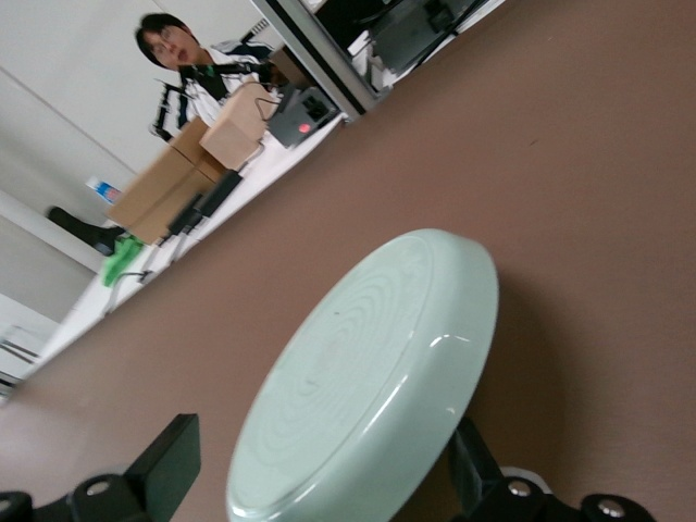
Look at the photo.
Work out how the tool tip must move in its own frame to touch the plate @ (x=370, y=370). Tell me briefly.
Answer: That's 18 millimeters right, 20 millimeters up and 7 millimeters forward.
